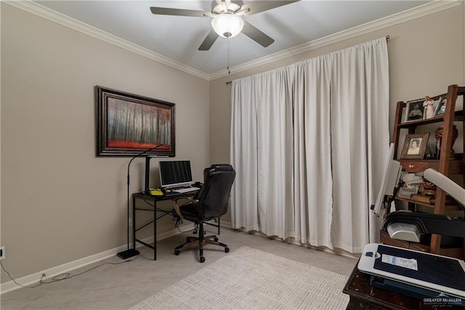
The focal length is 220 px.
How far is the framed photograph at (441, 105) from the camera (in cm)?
189.4
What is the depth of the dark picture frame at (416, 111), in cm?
213.1
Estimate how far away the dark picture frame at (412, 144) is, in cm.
208.8
